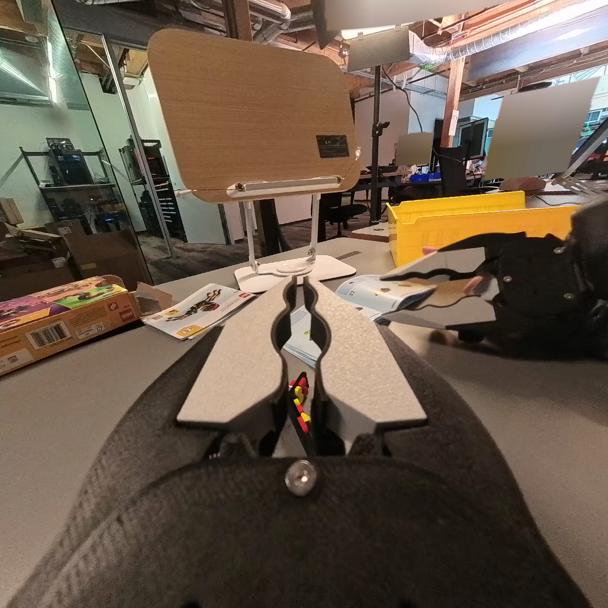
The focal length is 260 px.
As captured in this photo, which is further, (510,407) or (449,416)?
(510,407)

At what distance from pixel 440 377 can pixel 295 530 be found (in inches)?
2.19

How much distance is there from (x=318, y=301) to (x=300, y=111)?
1.579 feet

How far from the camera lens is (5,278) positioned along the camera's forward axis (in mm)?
1919

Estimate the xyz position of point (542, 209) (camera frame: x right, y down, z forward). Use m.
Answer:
(0.356, -0.141, 0.381)

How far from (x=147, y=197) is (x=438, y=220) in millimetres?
5445

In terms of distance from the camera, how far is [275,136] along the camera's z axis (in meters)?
0.432

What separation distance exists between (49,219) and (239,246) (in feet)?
8.537

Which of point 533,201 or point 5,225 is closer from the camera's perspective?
point 533,201

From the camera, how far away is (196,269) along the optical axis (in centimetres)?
304.9

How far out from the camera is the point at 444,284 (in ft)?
1.338

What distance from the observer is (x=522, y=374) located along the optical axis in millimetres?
224

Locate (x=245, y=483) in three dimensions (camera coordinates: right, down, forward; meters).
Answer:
(-0.011, 0.035, 0.049)

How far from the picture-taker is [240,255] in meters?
3.500

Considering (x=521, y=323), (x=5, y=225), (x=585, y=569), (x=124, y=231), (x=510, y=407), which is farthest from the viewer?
(x=5, y=225)

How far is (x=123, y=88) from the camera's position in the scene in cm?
292.8

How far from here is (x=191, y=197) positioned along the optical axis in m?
4.201

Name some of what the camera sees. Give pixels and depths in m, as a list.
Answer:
- wooden book stand [250, 111]: 0.411 m
- opened lego box [56, 315]: 0.296 m
- yellow bin [460, 224]: 0.411 m
